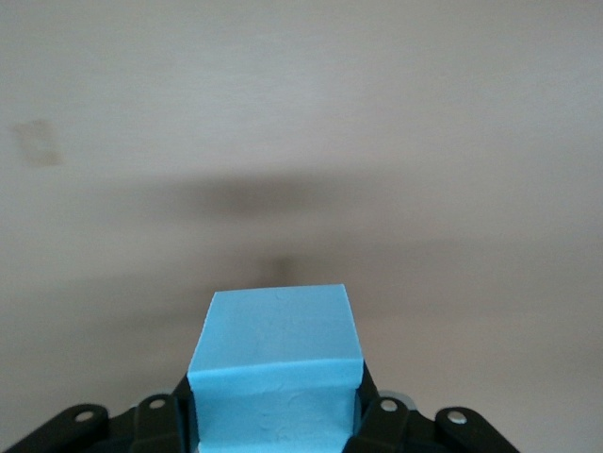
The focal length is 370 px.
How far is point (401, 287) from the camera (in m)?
0.289
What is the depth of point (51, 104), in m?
0.224
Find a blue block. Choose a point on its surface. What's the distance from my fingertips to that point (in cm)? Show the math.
Where the fingertips would meet: pixel (281, 368), depth ≈ 16.4 cm
Blue block: pixel (275, 370), depth ≈ 12.5 cm
Forward = object depth - fingertip depth = 12.5 - 16.4 = -3.9 cm
Right of the fingertips ≈ 0.0 cm
Down from the fingertips ≈ -1.4 cm
Straight-line distance = √(forward² + right² + down²) = √((-3.9)² + 0.0² + (-1.4)²) = 4.1 cm
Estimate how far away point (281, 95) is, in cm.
24.2
